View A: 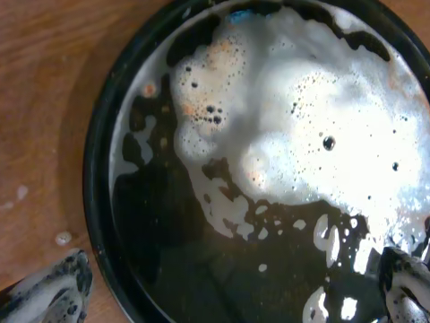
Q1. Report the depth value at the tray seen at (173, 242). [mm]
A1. 235 mm.

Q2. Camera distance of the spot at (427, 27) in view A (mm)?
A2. 310 mm.

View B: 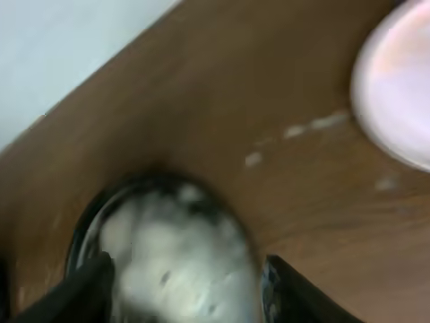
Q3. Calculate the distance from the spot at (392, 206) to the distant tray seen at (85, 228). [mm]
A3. 448 mm.

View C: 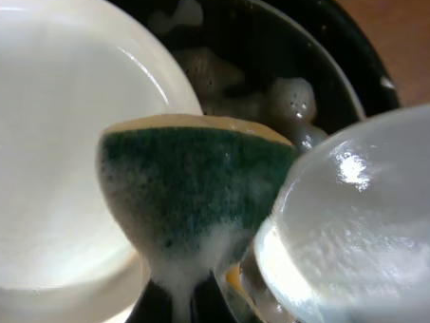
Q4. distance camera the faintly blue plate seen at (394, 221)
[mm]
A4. 181 mm.

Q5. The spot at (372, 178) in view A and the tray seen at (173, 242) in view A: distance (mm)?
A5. 199 mm.

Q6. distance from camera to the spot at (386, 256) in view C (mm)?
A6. 188 mm.

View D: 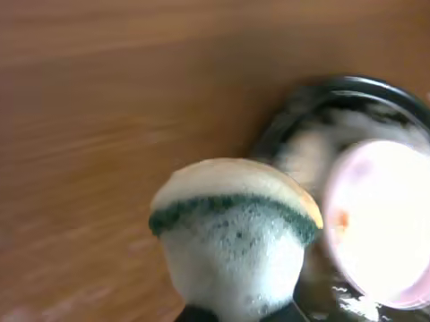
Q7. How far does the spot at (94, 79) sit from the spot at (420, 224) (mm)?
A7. 403 mm.

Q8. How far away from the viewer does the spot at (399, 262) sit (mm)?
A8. 320 mm.

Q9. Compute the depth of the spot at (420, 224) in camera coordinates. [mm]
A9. 338 mm.

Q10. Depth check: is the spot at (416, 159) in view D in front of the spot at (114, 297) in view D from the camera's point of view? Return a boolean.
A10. False

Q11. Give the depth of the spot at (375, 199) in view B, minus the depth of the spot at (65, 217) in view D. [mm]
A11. 63 mm.

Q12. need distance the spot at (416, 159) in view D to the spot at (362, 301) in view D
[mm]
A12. 195 mm.

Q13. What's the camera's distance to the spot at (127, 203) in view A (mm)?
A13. 230 mm.

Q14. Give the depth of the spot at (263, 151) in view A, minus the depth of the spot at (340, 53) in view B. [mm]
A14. -96 mm.

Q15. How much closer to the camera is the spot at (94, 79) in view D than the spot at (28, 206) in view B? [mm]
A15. 312 mm.

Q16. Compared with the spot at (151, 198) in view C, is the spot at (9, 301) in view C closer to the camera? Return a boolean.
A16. False

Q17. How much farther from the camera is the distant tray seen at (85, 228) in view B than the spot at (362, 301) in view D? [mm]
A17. 190 mm.

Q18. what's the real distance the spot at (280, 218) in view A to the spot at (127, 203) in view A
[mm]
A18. 130 mm.

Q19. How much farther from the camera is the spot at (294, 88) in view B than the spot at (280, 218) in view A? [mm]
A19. 113 mm.

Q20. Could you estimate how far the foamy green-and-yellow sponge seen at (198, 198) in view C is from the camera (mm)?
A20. 78 mm.

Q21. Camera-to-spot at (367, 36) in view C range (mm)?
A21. 233 mm.

